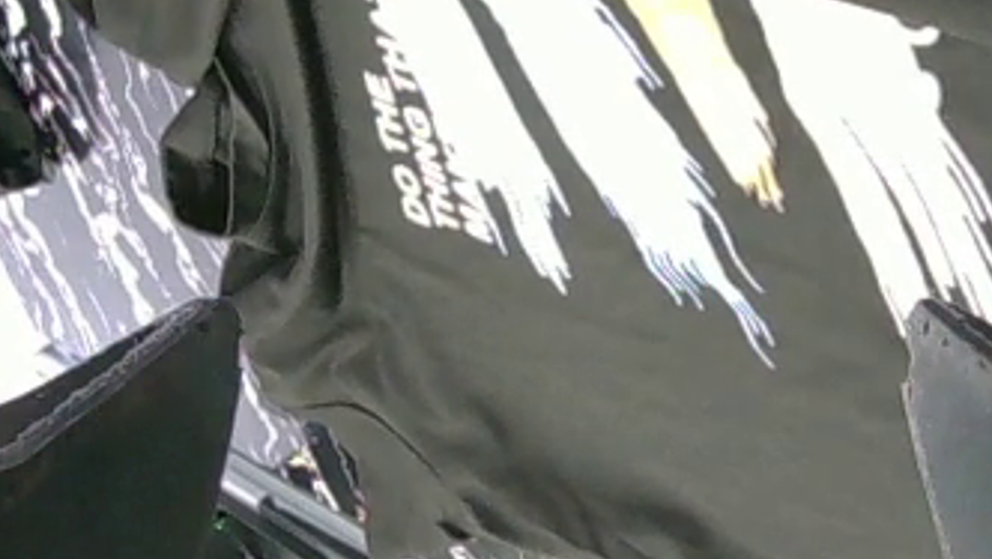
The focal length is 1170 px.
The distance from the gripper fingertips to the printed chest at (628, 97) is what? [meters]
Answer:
0.190 meters
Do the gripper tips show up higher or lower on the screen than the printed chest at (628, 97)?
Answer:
lower
